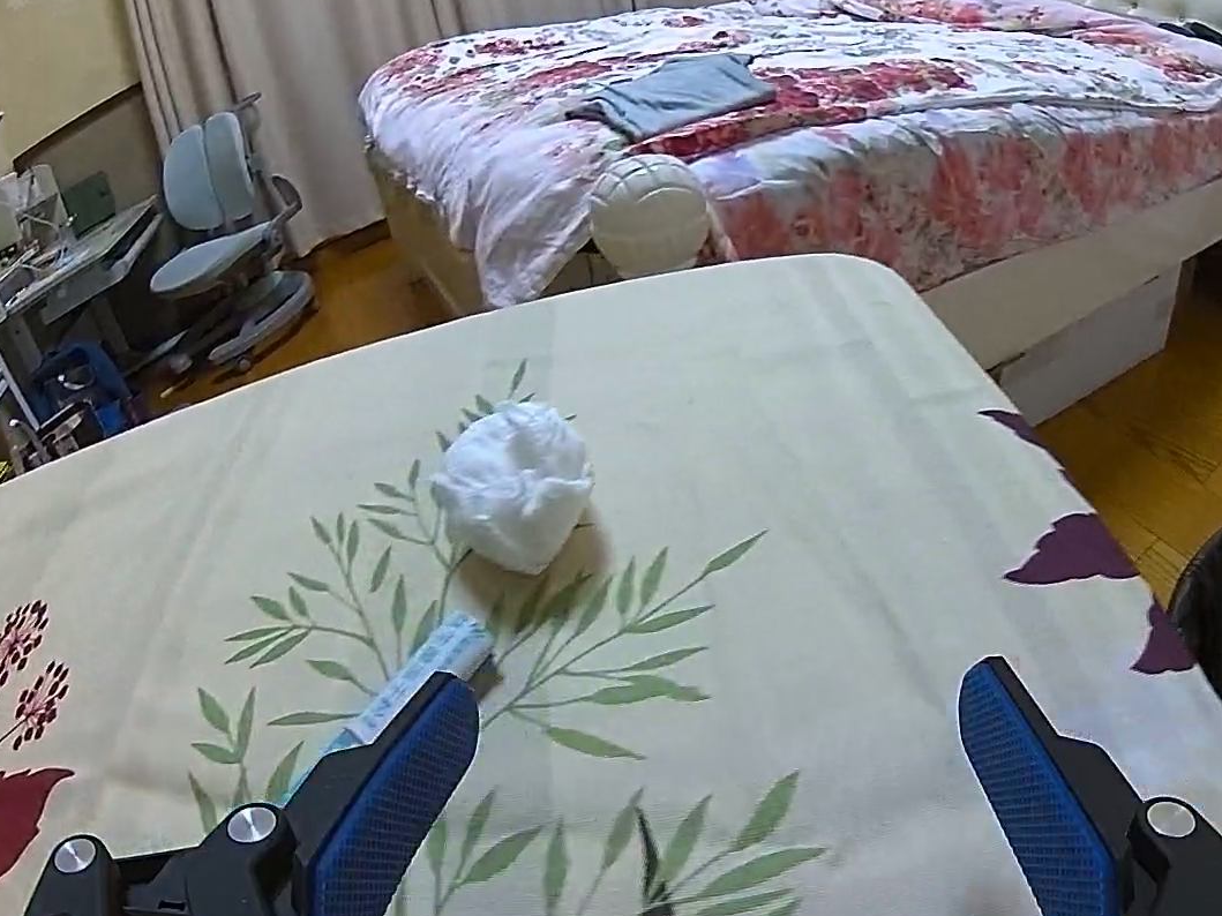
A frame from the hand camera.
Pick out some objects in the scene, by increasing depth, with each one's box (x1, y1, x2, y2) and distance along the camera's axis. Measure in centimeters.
1. crumpled white tissue: [430, 403, 593, 576], 18.6 cm
2. folded gray cloth: [568, 54, 777, 143], 63.0 cm
3. gray office chair: [150, 111, 315, 373], 176.5 cm

